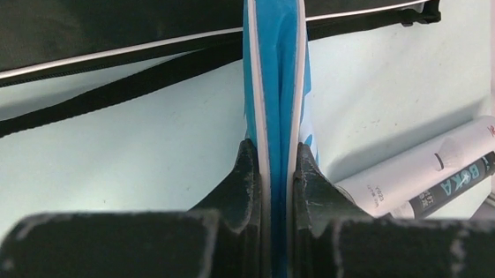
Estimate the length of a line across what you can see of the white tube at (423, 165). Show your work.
Real size ~ 6.3 cm
Edges: (415, 146), (433, 185)
Size in the image = sqrt((433 - 415)**2 + (185 - 146)**2) = 43 px
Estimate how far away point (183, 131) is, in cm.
30.3
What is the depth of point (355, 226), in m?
0.040
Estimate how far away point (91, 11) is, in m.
0.203
